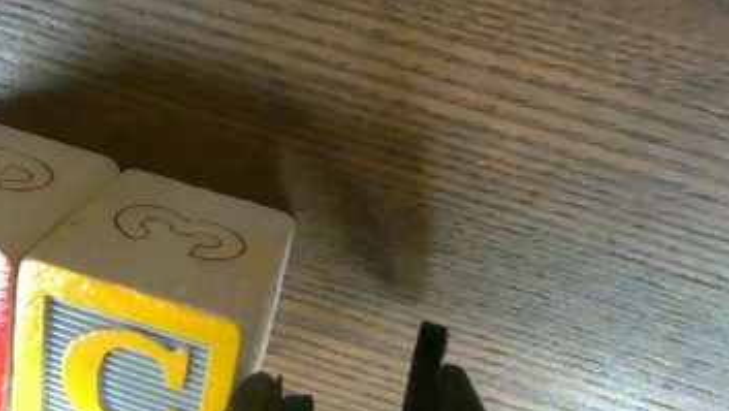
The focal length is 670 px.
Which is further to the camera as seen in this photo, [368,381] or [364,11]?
[368,381]

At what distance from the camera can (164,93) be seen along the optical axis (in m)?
0.10

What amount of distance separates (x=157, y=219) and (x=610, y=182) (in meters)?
0.07

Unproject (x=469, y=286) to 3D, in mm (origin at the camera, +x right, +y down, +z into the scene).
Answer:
(16, 13, 108)

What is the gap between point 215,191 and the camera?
10.6 centimetres

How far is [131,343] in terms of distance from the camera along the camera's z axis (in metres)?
0.08

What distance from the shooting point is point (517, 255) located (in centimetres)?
10.5

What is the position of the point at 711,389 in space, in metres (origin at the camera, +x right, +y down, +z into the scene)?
(0.054, 0.029, 0.111)

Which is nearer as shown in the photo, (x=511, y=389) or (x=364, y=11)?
(x=364, y=11)

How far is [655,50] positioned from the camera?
0.09 metres

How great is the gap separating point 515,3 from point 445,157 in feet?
0.08

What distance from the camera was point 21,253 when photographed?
0.268 ft

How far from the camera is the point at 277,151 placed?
0.334 feet

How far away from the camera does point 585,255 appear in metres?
0.10

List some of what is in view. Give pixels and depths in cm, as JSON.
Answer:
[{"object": "tabletop", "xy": [649, 106], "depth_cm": 9.3}]

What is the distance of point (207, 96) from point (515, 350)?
6.4 centimetres

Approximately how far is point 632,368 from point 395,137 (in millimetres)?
54
